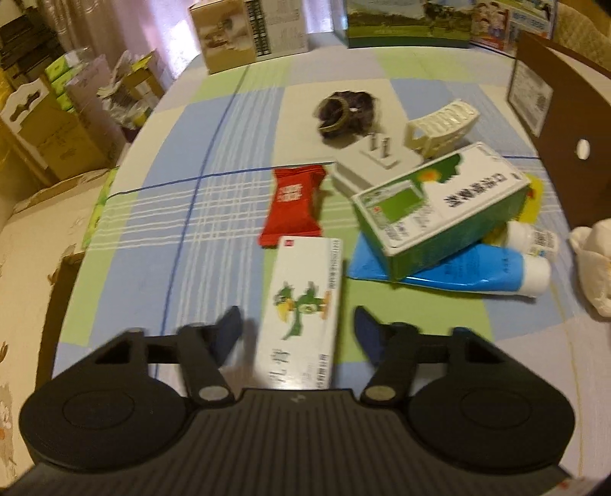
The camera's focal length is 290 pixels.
Q: Check whether the distance from the camera to the white carton at column 303, row 301 exceeds 0.4 metres.
A: no
Q: Of the blue tube at column 458, row 269 and pixel column 215, row 275, which one is farther from the camera?
A: pixel column 215, row 275
Q: Depth of pixel column 539, row 229 from the viewer in metres? Digits only.
A: 0.150
